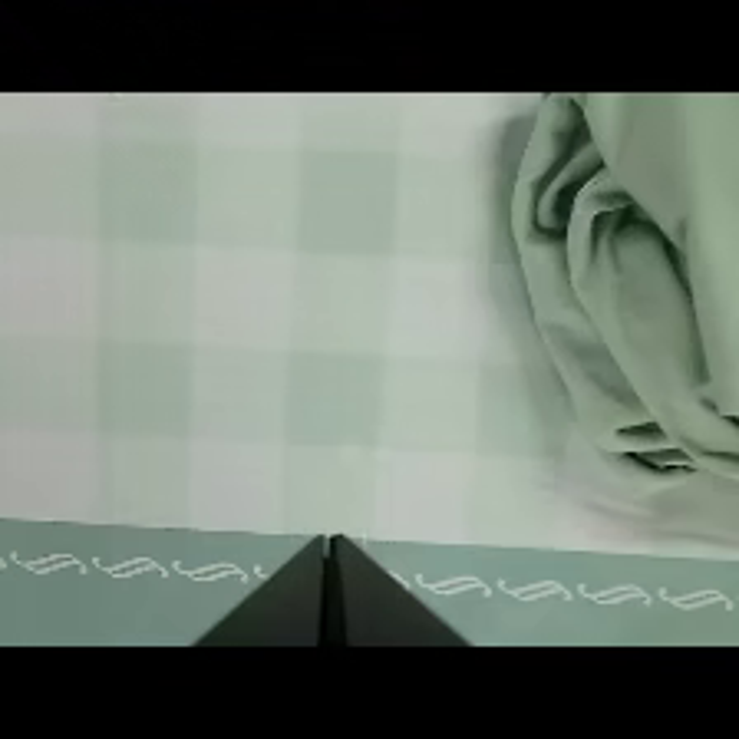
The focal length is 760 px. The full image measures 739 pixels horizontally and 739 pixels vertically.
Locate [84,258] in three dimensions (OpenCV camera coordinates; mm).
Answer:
(-99, -64, 317)

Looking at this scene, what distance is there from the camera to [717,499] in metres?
0.34

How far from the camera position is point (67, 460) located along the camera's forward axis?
332 mm

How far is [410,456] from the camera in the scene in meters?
0.33

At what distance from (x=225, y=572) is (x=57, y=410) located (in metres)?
0.10

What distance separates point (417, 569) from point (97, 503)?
0.15m

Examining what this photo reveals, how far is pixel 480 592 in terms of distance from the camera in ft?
1.12

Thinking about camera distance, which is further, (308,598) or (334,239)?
(334,239)

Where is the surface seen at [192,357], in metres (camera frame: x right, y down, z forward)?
(-0.055, -0.023, 0.324)

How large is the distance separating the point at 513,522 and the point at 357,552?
174 millimetres

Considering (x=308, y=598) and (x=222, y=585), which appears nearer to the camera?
(x=308, y=598)

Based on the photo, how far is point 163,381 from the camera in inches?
12.83

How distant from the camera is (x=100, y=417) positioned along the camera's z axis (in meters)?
0.33

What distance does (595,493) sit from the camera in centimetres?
33.5

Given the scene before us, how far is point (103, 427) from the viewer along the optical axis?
32.9 centimetres

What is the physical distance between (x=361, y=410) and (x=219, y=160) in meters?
0.12

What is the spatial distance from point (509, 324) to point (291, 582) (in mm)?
197

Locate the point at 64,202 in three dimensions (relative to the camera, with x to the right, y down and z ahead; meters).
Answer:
(-0.106, -0.086, 0.313)

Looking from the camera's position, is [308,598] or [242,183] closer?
[308,598]

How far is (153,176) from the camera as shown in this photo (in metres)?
0.31

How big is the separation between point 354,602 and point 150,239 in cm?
21.3
